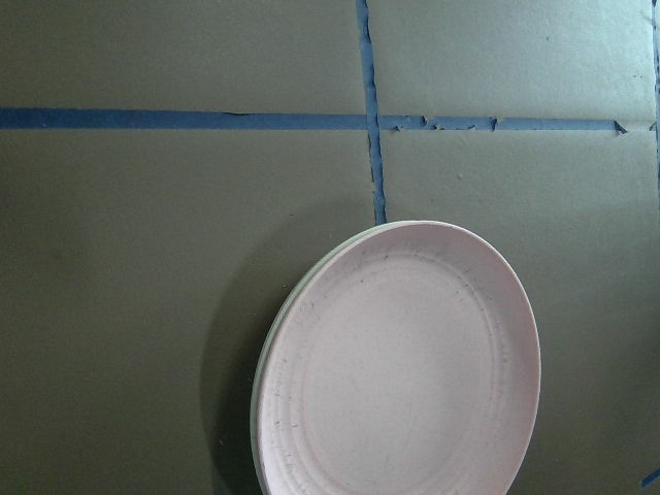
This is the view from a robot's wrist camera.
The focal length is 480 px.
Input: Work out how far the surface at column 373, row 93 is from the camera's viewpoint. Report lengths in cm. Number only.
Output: 33.3
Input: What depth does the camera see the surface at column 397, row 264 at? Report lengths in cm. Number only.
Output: 31.8
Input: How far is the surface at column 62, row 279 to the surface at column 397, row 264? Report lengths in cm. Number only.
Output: 19.5
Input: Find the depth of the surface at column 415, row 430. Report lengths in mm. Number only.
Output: 342
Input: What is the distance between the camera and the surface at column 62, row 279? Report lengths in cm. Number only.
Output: 23.9
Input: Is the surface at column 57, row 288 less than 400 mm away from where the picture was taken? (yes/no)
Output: Yes
